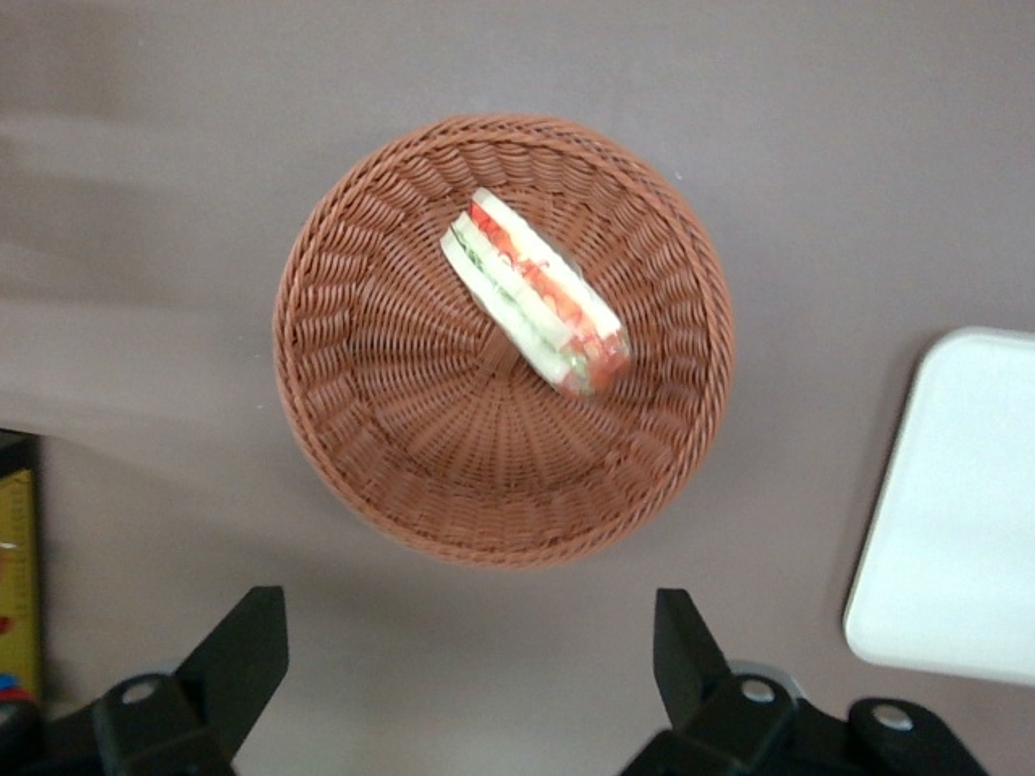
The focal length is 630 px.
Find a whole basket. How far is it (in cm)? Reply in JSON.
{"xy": [388, 406], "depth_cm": 45.3}
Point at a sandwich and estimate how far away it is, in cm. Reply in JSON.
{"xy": [534, 291], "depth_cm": 33.9}
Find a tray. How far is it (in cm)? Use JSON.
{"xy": [953, 503], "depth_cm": 46.5}
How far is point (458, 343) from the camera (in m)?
0.434
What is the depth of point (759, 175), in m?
0.416
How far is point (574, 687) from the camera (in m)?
0.517
